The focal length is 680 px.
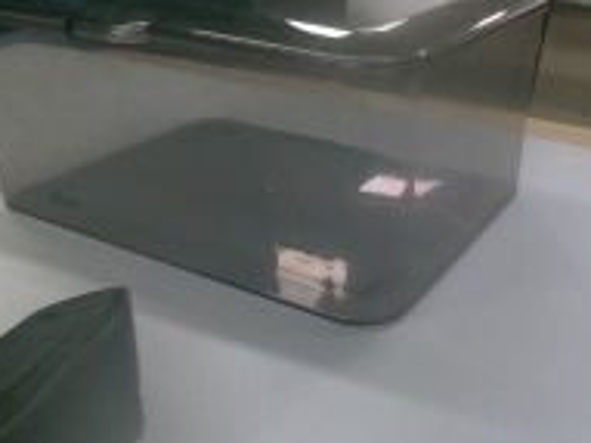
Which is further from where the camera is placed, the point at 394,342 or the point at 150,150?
the point at 150,150

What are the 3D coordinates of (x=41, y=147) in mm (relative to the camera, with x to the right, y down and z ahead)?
(-109, -32, 318)

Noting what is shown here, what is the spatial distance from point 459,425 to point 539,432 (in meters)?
0.025

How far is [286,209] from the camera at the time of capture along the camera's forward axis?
0.802 feet

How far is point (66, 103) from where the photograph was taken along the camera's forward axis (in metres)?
0.294

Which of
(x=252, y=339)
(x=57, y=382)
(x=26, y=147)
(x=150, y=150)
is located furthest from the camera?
(x=26, y=147)

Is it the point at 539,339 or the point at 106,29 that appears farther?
the point at 106,29

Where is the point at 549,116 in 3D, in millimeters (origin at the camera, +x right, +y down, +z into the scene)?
(581, -242, 1489)

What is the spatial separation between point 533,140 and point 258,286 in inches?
9.14

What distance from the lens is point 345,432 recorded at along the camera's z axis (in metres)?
0.205

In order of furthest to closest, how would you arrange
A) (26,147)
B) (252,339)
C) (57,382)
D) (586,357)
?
1. (26,147)
2. (252,339)
3. (586,357)
4. (57,382)

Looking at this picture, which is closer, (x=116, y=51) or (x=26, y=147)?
(x=116, y=51)

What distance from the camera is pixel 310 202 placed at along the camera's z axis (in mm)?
236

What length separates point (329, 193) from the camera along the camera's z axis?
0.230 meters

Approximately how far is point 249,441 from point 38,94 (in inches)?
7.07

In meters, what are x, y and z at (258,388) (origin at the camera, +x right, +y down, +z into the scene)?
(-0.012, 0.056, 0.225)

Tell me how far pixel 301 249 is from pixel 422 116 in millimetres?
65

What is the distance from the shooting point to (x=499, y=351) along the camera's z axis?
9.17 inches

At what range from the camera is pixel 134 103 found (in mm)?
268

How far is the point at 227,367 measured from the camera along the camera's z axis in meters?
0.237

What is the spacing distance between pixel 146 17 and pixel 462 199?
13.9cm

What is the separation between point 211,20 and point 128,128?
2.32 inches

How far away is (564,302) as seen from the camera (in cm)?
25.8
